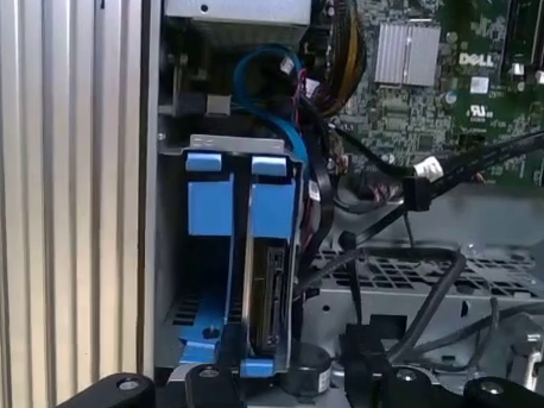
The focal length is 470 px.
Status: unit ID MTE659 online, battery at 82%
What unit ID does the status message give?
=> MTE659
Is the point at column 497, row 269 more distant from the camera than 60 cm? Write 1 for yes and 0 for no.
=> 0
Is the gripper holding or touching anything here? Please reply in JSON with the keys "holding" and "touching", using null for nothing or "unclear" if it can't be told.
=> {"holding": null, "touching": "unclear"}
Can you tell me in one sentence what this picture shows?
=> It looks down into an opened computer case with a green circuit board, bundles of cables and blue plastic brackets, next to a ridged metal surface, with black gripper parts along the bottom edge.
